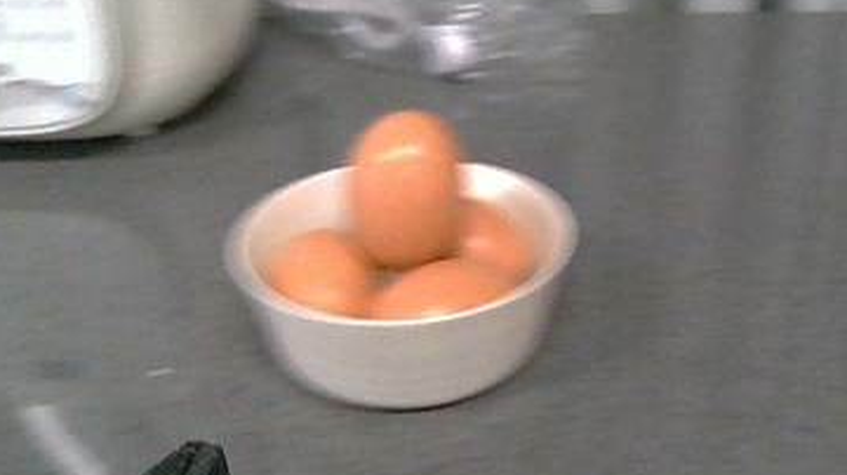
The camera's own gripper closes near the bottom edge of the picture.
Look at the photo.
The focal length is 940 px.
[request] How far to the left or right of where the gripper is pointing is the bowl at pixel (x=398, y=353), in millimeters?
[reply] Left by 46mm
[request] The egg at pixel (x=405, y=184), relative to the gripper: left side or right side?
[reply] Left
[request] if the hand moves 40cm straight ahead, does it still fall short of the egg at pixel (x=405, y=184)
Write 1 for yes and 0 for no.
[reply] 0
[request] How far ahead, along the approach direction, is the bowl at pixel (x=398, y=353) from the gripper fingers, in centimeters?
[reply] 16.5cm
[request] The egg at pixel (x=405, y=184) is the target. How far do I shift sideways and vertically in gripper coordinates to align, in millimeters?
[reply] Left by 47mm and down by 68mm
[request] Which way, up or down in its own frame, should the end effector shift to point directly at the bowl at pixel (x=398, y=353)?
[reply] Down
